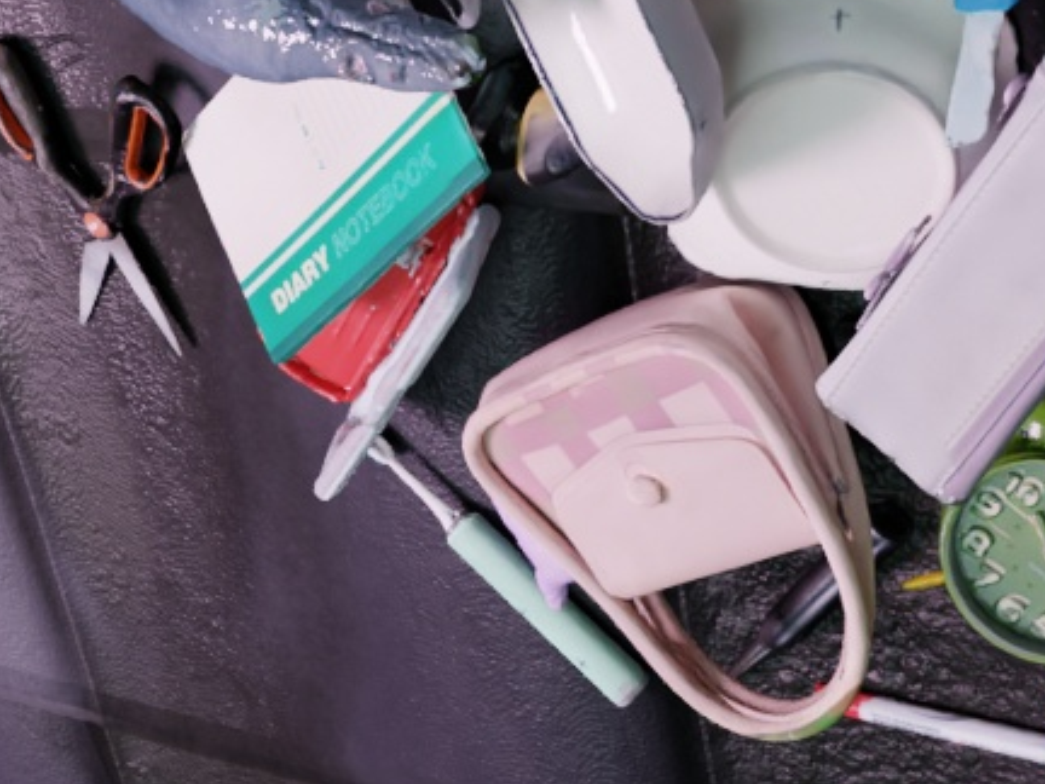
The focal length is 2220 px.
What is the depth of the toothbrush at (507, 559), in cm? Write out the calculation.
Edge pixels: (372, 441), (638, 696)
Actual size across the line of sight ≈ 21.8 cm
Apparent size = √((638 − 372)² + (696 − 441)²) = 368 px
Depth = focal length × actual size / apparent size = 2220 × 21.8 / 368 = 131.5 cm
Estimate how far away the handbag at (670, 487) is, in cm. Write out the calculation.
Edge pixels: (737, 284), (740, 737)
Actual size across the line of sight ≈ 23.2 cm
Apparent size = √((740 − 737)² + (737 − 284)²) = 453 px
Depth = focal length × actual size / apparent size = 2220 × 23.2 / 453 = 113.7 cm
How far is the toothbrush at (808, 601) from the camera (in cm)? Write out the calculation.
Edge pixels: (904, 509), (735, 678)
Actual size across the line of sight ≈ 13.2 cm
Apparent size = √((904 − 735)² + (678 − 509)²) = 239 px
Depth = focal length × actual size / apparent size = 2220 × 13.2 / 239 = 122.6 cm
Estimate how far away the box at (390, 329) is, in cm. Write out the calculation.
Edge pixels: (499, 212), (314, 482)
Actual size across the line of sight ≈ 17.9 cm
Apparent size = √((499 − 314)² + (482 − 212)²) = 327 px
Depth = focal length × actual size / apparent size = 2220 × 17.9 / 327 = 121.5 cm
